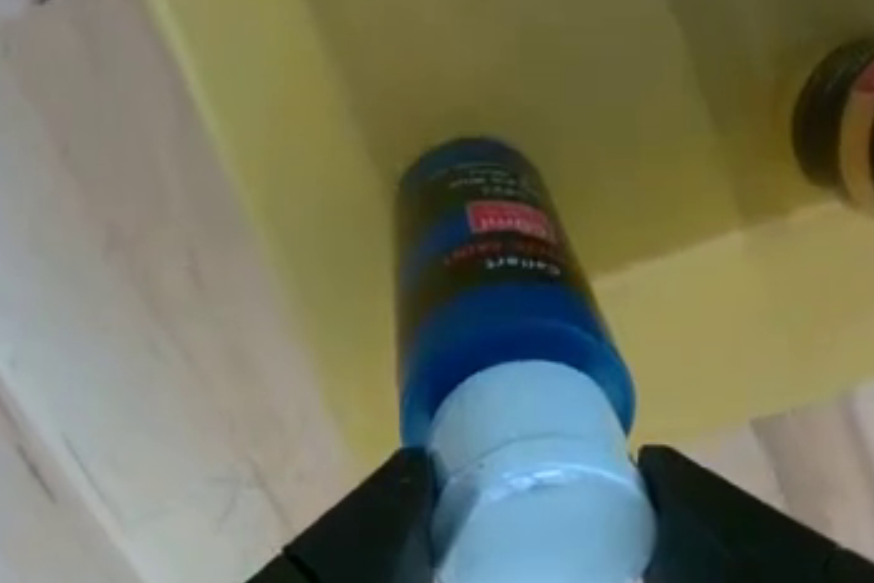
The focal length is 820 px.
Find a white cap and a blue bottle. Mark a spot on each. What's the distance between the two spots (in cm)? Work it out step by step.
White cap: pixel (543, 511), depth: about 9.5 cm
Blue bottle: pixel (516, 378), depth: about 10.8 cm
Gap across the image: about 1.5 cm
Depth gap = 10.8 - 9.5 = 1.3 cm
Total distance = sqrt(gap across the image^2 + depth gap^2) = sqrt(1.5^2 + 1.3^2) = 2.0 cm
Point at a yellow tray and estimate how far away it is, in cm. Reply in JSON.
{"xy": [593, 31], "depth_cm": 16.9}
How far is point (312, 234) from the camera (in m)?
0.186
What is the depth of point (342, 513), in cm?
8.4
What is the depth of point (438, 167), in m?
0.169
